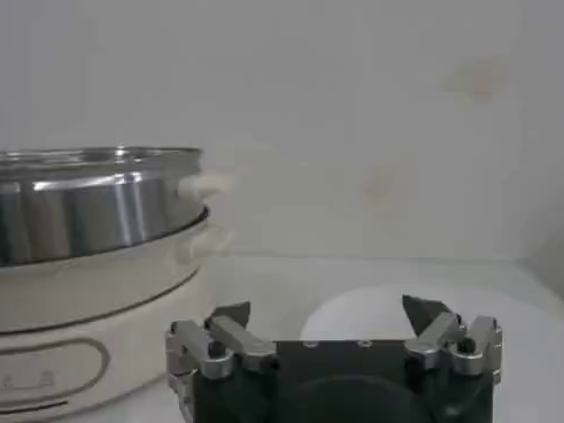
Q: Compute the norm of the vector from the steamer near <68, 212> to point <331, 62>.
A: About 0.488 m apart.
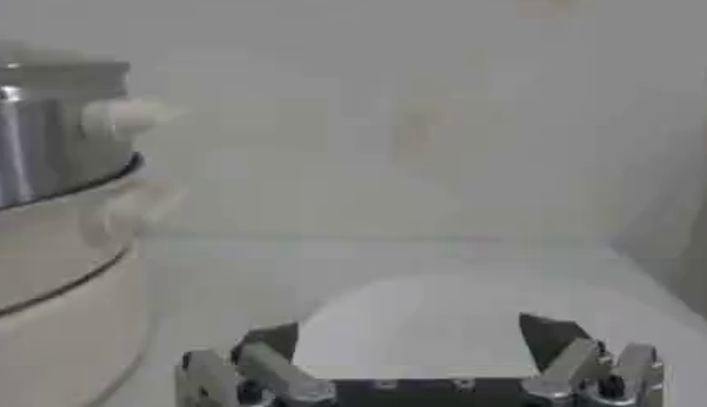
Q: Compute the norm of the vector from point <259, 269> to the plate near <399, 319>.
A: About 0.197 m apart.
